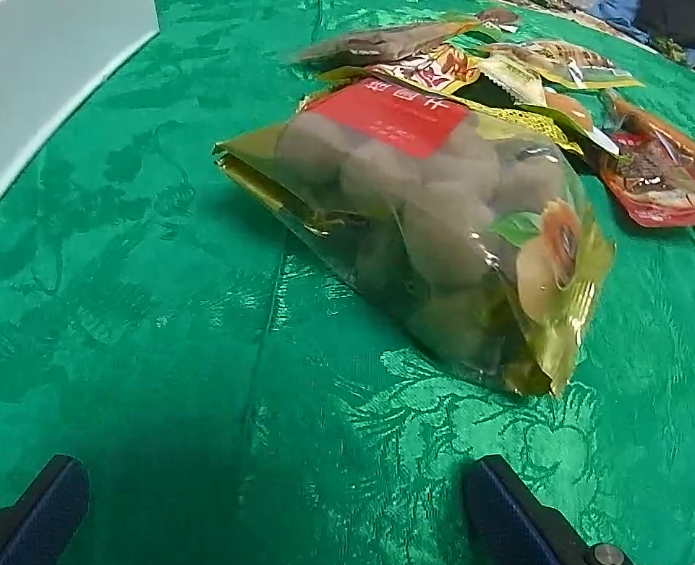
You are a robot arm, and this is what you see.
> How far is pixel [594, 111] away from pixel [280, 165]?
A) 0.16 metres
B) 0.87 metres
C) 0.49 metres
D) 0.28 metres
D
> Give me the range from the camera to pixel [261, 298].
A) 0.31 metres
B) 0.15 metres
B
> please estimate depth for pixel [280, 165]
A) 0.04 metres
B) 0.08 metres
C) 0.23 metres
D) 0.13 metres
D
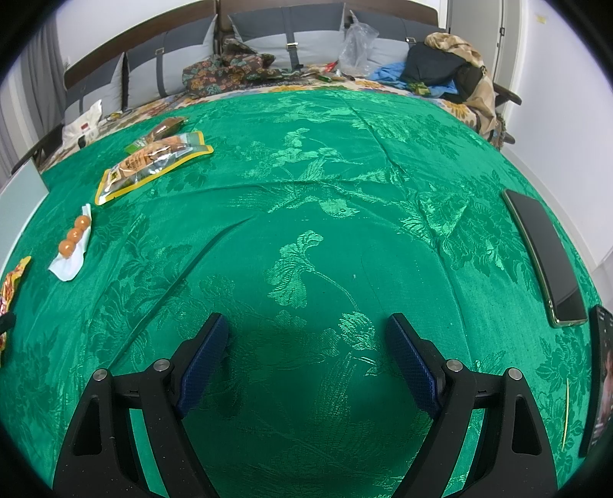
> How far is pixel [204, 173] away from pixel [266, 443]?
A) 1.02 metres
B) 0.48 metres
C) 0.23 metres
D) 2.18 metres
C
> Give me the range from the camera to pixel [233, 389].
A) 0.02 metres
B) 0.10 metres
C) 0.01 metres
D) 0.05 metres
B
> please estimate depth for pixel [204, 173]
A) 0.21 metres
B) 0.43 metres
A
